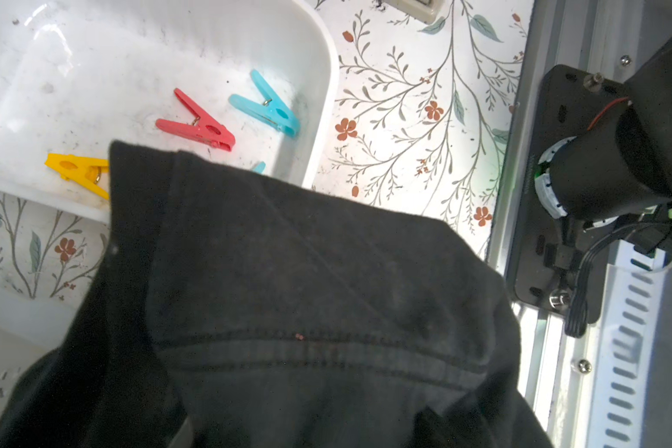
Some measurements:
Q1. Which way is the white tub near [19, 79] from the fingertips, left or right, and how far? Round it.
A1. 8 in left

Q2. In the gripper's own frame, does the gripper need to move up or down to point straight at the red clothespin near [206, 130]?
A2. up

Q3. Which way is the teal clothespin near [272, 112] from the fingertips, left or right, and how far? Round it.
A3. 1 in left

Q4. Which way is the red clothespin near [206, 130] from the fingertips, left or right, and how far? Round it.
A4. 3 in left

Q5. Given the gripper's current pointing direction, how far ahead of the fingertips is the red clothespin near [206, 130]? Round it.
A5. 7 in

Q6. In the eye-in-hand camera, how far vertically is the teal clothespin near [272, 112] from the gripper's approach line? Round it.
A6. 3 in up

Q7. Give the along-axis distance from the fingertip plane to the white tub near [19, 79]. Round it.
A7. 7 in

